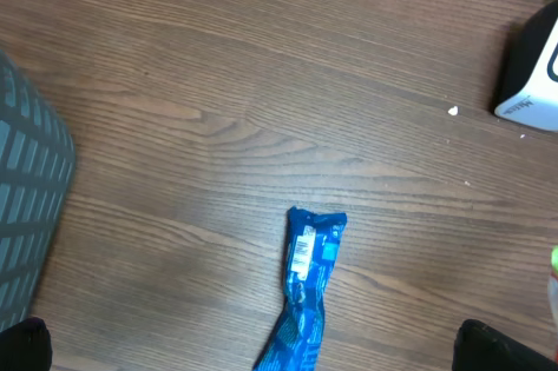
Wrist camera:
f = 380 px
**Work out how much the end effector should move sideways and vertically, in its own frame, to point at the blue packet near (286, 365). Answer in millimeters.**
right 39 mm and down 240 mm

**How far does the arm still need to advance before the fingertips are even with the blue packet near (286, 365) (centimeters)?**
20.3 cm

